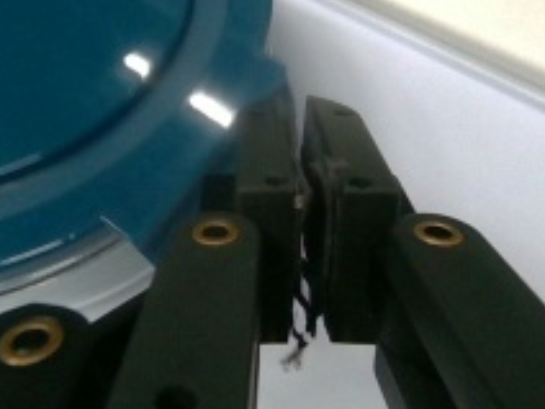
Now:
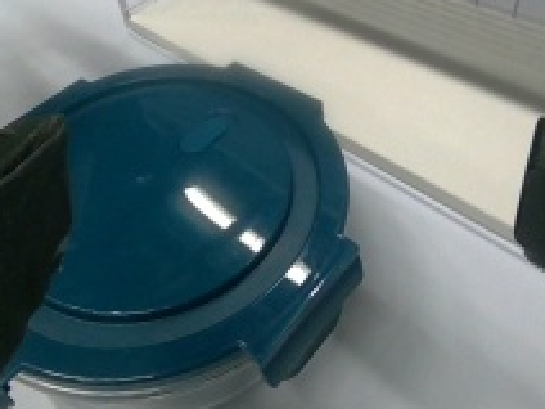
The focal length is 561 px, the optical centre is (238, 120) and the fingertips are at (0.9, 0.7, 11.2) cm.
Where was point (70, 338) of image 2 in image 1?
out of view
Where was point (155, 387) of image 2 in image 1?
out of view
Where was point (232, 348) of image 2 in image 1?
[92, 225]
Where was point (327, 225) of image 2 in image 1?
[240, 42]
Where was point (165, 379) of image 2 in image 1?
out of view
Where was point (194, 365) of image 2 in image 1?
[35, 253]
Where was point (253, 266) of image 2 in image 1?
[130, 106]
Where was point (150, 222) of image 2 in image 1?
out of view
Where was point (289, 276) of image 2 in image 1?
[181, 116]
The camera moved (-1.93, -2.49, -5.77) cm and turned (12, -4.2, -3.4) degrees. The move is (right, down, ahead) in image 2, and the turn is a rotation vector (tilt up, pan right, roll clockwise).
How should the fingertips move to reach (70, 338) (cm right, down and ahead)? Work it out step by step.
Same point in image 1: out of view, so can't triangulate
Depth ~ 16.5 cm
Right of the camera = (x - centre x) * depth / focal length = (70 - 238) * 16.5 / 561 = -4.9 cm
Down from the camera = (y - centre y) * depth / focal length = (338 - 120) * 16.5 / 561 = 6.4 cm
Offset = (right, down, depth) - fingertips = (-4.9, 6.4, 16.5) - (0.9, 0.7, 11.2) = (-5.8, 5.7, 5.3) cm
Is that point where the fingertips would close? no
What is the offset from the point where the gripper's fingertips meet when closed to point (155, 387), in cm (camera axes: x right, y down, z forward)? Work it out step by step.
Same point in image 1: out of view, so can't triangulate
Depth ~ 15.4 cm
Right of the camera = (x - centre x) * depth / focal length = (155 - 238) * 15.4 / 561 = -2.3 cm
Down from the camera = (y - centre y) * depth / focal length = (387 - 120) * 15.4 / 561 = 7.3 cm
Offset = (right, down, depth) - fingertips = (-2.3, 7.3, 15.4) - (0.9, 0.7, 11.2) = (-3.2, 6.6, 4.2) cm
Is that point where the fingertips would close? no
